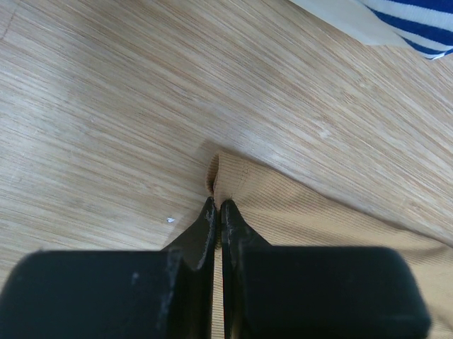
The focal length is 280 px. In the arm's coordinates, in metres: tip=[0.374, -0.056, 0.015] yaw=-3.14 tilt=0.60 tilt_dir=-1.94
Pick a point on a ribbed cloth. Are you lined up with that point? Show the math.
Ribbed cloth: pixel (287, 212)
Going straight down, the gripper lands at: (219, 201)
Error right in the picture ≈ 0.041 m
Error up in the picture ≈ -0.010 m
Picture right, in the arm's axes = (cos(yaw), sin(yaw)) = (cos(-3.14), sin(-3.14)) = (-1.000, -0.002)
Picture up, in the arm's axes = (-sin(yaw), cos(yaw)) = (0.002, -1.000)
Move = error right × picture right + error up × picture up = 0.041 × (-1.000, -0.002) + (-0.010) × (0.002, -1.000) = (-0.041, 0.010) m
New position = tip + move = (0.374, -0.056) + (-0.041, 0.010) = (0.333, -0.046) m
Distance to move = √((-0.041)² + 0.010²) = 0.042 m
Lined up (within 0.02 m)? 0.042 ≥ 0.02, so no
